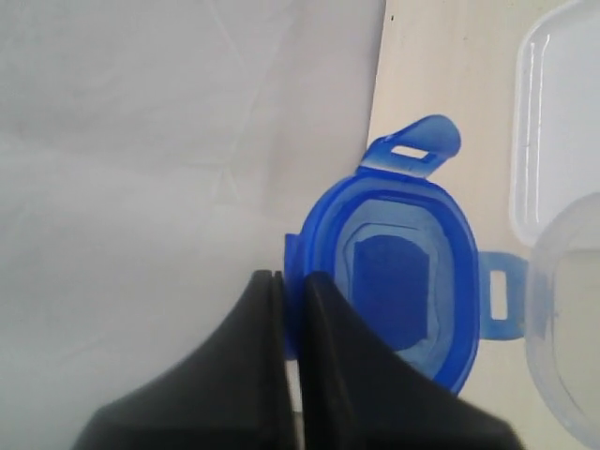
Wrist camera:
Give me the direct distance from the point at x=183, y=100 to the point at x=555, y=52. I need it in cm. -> 37.7 centimeters.
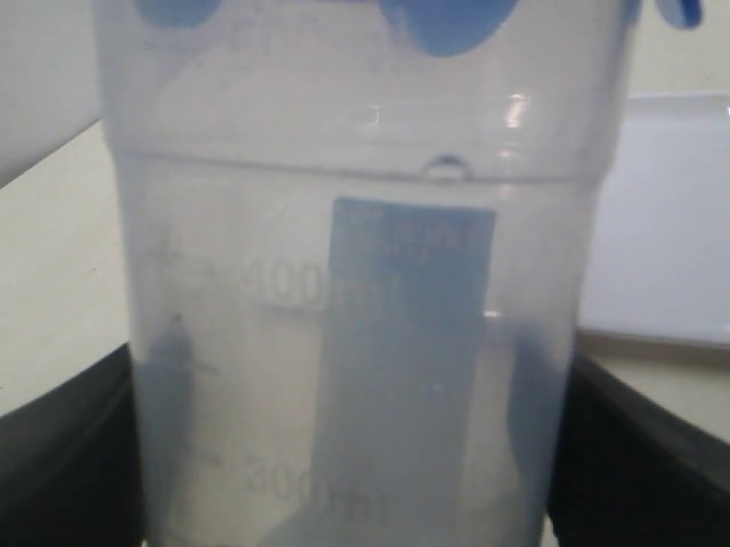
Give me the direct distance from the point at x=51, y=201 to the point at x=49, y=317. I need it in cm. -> 13.8 centimeters.
